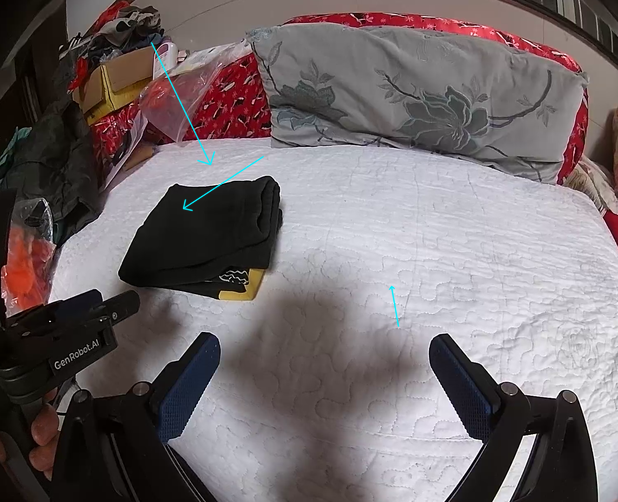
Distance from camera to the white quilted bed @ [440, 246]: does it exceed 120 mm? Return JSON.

{"value": true}

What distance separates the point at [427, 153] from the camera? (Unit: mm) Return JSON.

{"value_mm": 416}

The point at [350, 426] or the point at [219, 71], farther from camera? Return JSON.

{"value": "point at [219, 71]"}

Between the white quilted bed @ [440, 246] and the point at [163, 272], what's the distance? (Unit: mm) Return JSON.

{"value_mm": 288}

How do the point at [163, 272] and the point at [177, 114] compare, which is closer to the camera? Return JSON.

{"value": "point at [163, 272]"}

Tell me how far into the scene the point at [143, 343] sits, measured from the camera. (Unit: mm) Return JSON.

{"value_mm": 211}

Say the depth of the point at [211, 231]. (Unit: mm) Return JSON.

{"value_mm": 239}

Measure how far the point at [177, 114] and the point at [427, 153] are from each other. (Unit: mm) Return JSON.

{"value_mm": 648}

